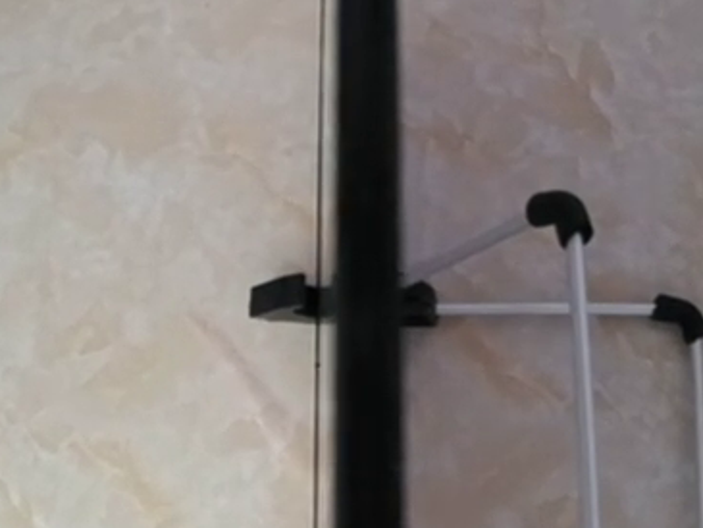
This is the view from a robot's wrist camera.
Q1. is the spot at (22,195) nearer to camera compared to the spot at (522,448)
A1. no

Q2. Out of the spot at (659,449) and the spot at (79,160), which one is the farther away?
A2. the spot at (79,160)

Q3. Quick one: depth of the spot at (284,170)?
A3. 42.8cm

Q4. Checking: how far is the spot at (628,268) from my camera right now?
A4. 39.7cm

Q5. Tell me the distance from the camera to the spot at (130,245).
A5. 42.6cm

